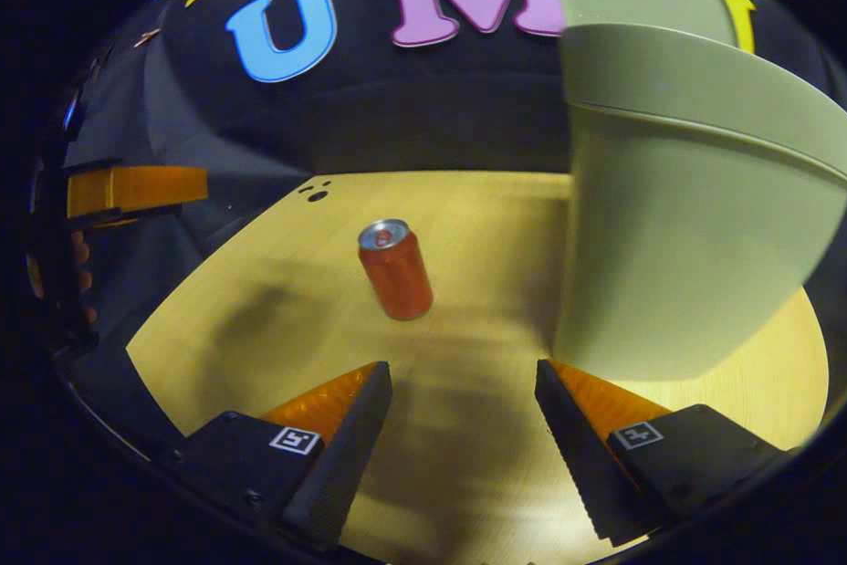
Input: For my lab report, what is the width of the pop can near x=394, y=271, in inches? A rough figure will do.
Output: roughly 2 in
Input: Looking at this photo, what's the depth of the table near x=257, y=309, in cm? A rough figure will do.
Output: 36 cm or so.
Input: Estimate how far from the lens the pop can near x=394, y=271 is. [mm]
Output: Roughly 280 mm from the viewpoint.
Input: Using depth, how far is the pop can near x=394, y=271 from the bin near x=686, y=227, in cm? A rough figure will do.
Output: About 25 cm.
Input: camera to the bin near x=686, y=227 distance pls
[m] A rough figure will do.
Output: Around 0.10 m.
